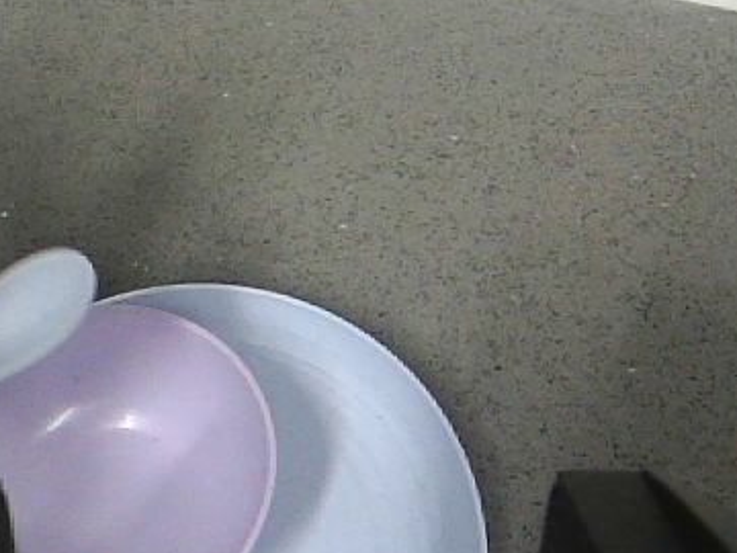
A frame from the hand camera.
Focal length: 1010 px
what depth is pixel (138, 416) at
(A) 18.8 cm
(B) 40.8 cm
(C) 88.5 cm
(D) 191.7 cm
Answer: (B) 40.8 cm
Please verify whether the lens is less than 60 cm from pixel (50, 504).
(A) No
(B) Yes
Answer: (B) Yes
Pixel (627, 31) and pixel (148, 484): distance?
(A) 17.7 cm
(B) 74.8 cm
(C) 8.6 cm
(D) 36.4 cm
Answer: (D) 36.4 cm
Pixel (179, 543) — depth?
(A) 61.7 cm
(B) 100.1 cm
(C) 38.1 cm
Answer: (C) 38.1 cm
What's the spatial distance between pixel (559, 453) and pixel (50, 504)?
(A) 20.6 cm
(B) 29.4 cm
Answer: (A) 20.6 cm
